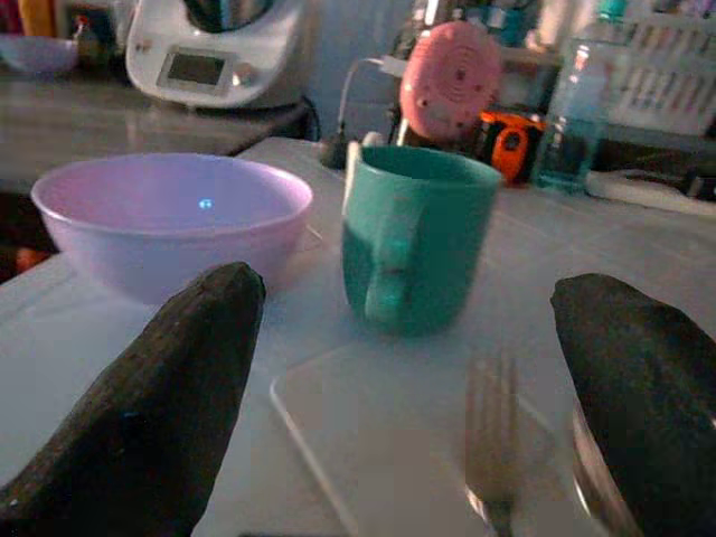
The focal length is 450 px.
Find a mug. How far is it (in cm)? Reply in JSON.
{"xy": [415, 234], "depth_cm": 21.2}
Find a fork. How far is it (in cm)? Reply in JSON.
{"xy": [491, 437], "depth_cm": 19.5}
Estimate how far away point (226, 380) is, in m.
0.079
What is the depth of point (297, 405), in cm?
20.1
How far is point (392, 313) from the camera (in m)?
0.233
